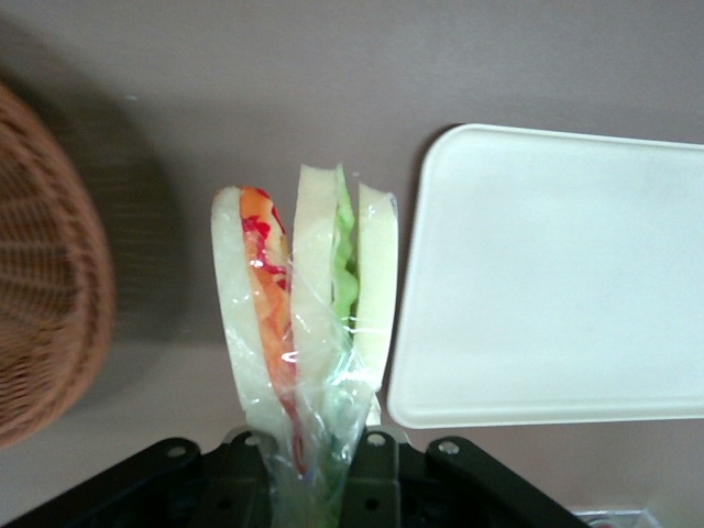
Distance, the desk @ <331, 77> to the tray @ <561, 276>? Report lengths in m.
Around 0.24 m.

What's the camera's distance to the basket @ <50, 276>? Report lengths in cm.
Around 28 cm.

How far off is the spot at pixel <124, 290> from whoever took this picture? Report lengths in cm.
It's roughly 31 cm from the lens.

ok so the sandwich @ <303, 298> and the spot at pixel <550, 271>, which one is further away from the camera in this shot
That would be the spot at pixel <550, 271>.

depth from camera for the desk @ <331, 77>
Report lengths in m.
0.27 m or so.

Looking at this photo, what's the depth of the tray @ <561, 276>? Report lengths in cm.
The camera is 36 cm from the tray @ <561, 276>.

